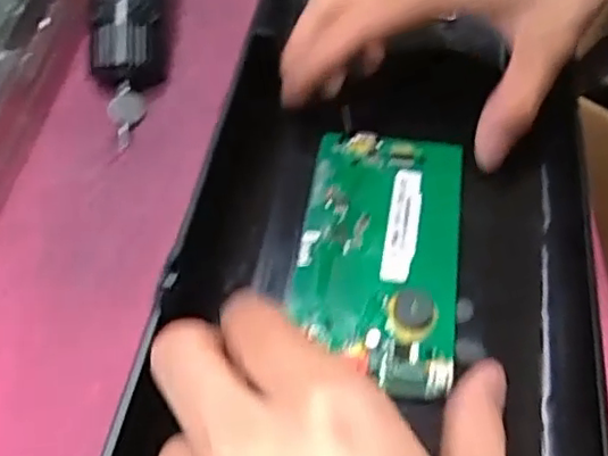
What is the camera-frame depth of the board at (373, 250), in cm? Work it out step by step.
Opposite edges: (397, 138), (388, 394)
Real span parallel to the image plane: about 9.8 cm
Span in the image = sqrt((397 - 388)^2 + (394 - 138)^2) = 256 px
Focal length: about 710 px
Depth = focal length * real span / span in the image = 710 * 9.8 / 256 = 27.2 cm
